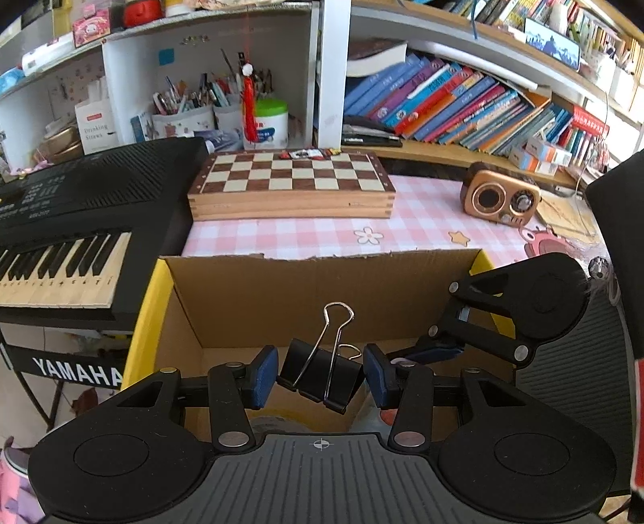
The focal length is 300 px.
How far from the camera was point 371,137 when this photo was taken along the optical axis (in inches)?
20.47

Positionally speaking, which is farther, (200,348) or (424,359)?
(200,348)

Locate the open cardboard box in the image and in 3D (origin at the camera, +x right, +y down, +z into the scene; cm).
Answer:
[322,290], at (0.0, 0.9, 21.9)

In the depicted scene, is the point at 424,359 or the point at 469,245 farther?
the point at 469,245

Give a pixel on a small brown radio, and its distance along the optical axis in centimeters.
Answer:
[499, 198], 41.3 centimeters

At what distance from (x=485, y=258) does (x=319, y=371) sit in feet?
0.489

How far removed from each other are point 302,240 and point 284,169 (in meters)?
0.120

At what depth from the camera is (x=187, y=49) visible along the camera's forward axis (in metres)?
0.521

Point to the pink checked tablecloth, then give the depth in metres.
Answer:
(419, 230), 0.416 metres

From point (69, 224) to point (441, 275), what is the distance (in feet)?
1.671

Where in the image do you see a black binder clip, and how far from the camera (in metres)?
(322, 373), 0.140 metres

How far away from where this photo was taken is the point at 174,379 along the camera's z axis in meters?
0.084

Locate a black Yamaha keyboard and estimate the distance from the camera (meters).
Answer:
(73, 226), 0.340 meters

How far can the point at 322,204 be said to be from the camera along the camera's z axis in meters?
0.399

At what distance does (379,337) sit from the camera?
279 mm

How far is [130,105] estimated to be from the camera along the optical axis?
1.508 feet

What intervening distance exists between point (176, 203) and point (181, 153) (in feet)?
0.418

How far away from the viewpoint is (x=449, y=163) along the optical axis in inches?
21.38

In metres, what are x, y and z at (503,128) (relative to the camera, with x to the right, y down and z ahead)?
(0.421, -0.350, 0.544)

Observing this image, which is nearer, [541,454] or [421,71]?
[541,454]

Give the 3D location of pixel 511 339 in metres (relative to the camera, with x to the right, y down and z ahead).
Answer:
(0.084, 0.027, 0.113)

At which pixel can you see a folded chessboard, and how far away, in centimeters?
[292,184], 39.3 centimeters

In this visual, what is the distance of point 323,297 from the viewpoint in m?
0.225
